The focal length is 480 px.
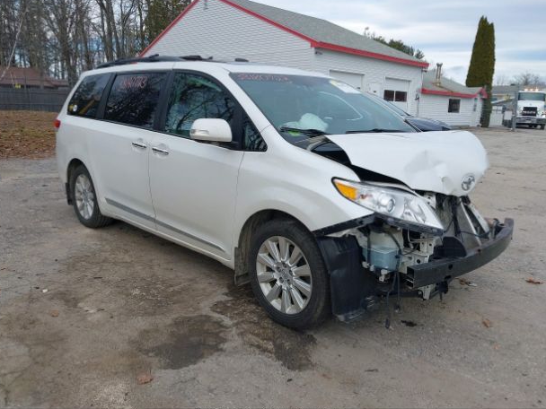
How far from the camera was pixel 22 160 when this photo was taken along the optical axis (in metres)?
11.3

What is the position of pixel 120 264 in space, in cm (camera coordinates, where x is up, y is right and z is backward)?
(-59, -151, -478)

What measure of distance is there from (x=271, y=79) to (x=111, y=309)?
7.63ft

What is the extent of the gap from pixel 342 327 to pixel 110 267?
94.0 inches

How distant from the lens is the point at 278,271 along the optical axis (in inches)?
137

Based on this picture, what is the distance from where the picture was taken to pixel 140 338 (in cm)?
338

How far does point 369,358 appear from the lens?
10.6 feet

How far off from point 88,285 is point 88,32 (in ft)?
129

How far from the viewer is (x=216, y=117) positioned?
3.97 m

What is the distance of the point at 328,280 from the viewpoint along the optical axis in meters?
3.15

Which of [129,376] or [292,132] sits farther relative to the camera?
[292,132]

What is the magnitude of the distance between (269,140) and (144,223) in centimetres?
192

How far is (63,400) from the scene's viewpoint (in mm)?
2715

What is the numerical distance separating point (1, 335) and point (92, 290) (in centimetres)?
88

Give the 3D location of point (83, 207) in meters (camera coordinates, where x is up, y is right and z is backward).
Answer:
(-0.04, -2.32, -5.90)

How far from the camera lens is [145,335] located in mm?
3416

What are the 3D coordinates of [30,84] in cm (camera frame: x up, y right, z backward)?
(1329, -2682, -5351)

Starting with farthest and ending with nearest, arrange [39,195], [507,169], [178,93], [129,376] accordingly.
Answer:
[507,169] > [39,195] > [178,93] > [129,376]

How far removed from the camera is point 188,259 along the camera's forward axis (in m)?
4.91

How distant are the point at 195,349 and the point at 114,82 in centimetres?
331

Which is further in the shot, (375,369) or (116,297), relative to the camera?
(116,297)

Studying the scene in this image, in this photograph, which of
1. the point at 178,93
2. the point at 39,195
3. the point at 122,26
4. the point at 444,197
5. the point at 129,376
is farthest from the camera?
the point at 122,26

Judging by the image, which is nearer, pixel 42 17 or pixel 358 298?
pixel 358 298
